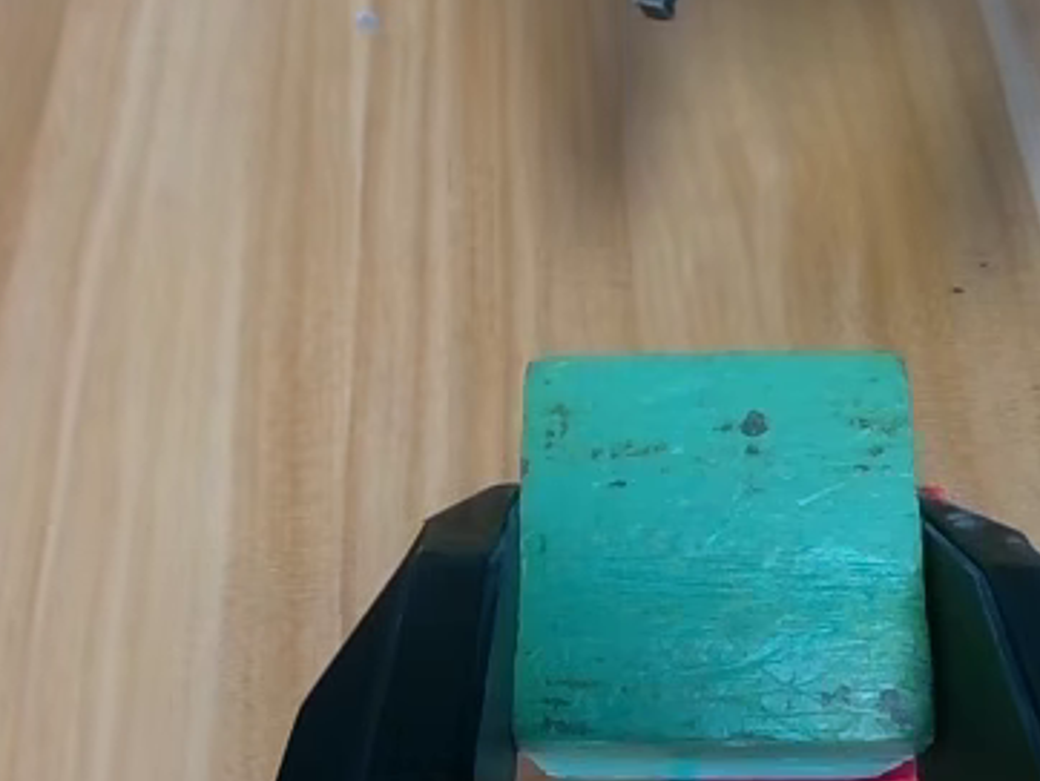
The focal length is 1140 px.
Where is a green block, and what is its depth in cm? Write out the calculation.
Pixel: (725, 584)
Edges: (723, 354), (723, 776)
Size in the image = 776 - 354 = 422 px
True size: about 4.2 cm
Depth = focal length * true size / size in the image = 1140 * 4.2 / 422 = 11.3 cm
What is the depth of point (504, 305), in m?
0.23
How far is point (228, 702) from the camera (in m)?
0.20
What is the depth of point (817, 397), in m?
0.11
